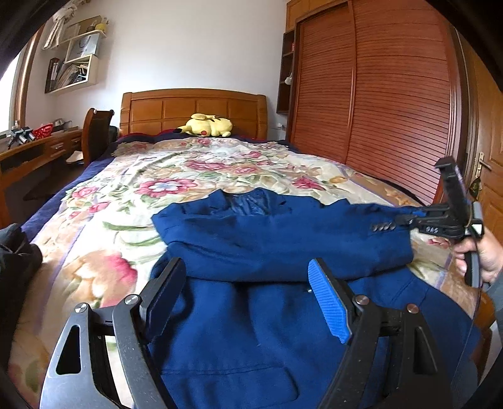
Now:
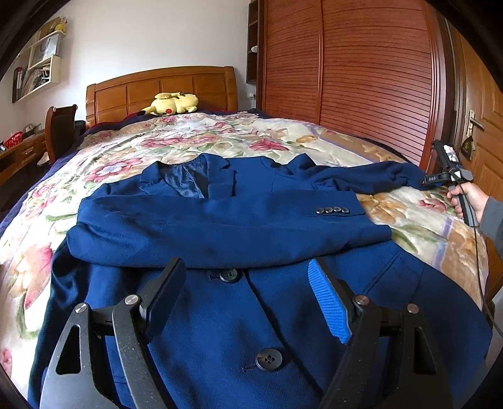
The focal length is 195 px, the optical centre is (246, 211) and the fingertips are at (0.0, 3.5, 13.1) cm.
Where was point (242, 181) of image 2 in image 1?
[299, 218]
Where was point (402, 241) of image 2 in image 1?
[414, 270]
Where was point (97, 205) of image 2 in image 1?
[191, 226]
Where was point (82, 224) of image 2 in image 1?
[182, 243]
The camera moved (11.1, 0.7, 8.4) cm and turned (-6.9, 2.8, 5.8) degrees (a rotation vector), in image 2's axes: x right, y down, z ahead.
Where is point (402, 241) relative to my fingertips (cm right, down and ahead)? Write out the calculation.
Same point in image 1: (414, 270)
Lens distortion: too large to triangulate
Depth ~ 22.6 cm
Right of the camera ~ 24.2 cm
Down from the camera ~ 4.7 cm
Offset = (right, down, depth) - fingertips = (24.2, 4.7, 22.6) - (0.0, 3.5, 13.1) = (24.2, 1.2, 9.5) cm
Is that point where the fingertips would close? no
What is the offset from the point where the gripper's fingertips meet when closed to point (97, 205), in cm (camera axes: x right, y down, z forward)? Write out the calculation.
Same point in image 1: (191, 226)
Lens distortion: too large to triangulate
Depth ~ 21.9 cm
Right of the camera ~ -21.2 cm
Down from the camera ~ -0.9 cm
Offset = (right, down, depth) - fingertips = (-21.2, -0.9, 21.9) - (0.0, 3.5, 13.1) = (-21.2, -4.4, 8.8) cm
Is that point where the fingertips would close? no
